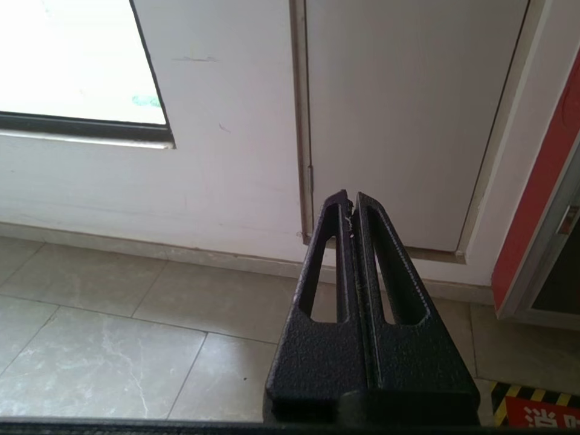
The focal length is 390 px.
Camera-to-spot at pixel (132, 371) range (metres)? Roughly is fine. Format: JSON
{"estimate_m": 1.3}
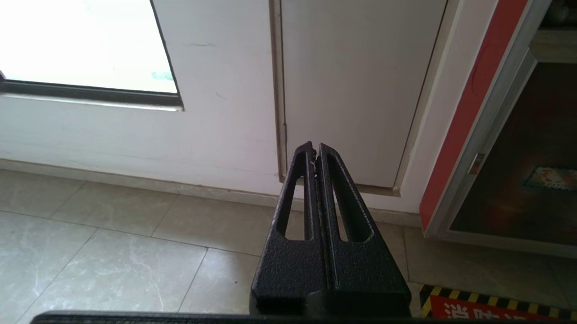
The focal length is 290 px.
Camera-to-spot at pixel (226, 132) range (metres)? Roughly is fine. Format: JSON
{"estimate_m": 1.3}
